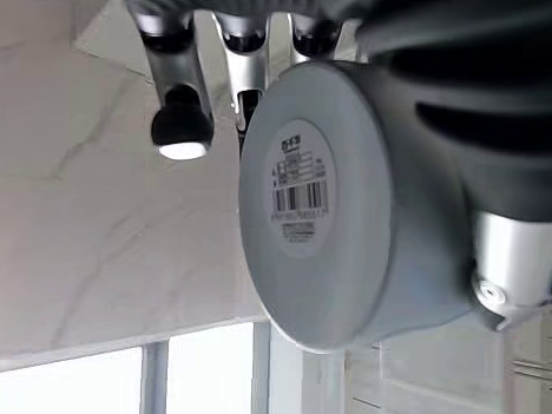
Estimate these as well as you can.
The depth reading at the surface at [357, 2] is 2.9 inches.
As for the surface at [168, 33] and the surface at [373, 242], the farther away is the surface at [168, 33].
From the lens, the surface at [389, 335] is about 3.6 inches away.
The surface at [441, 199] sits 3.1 inches from the camera.
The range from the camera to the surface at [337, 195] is 3.5 inches.
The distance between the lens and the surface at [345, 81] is 3.4 inches.
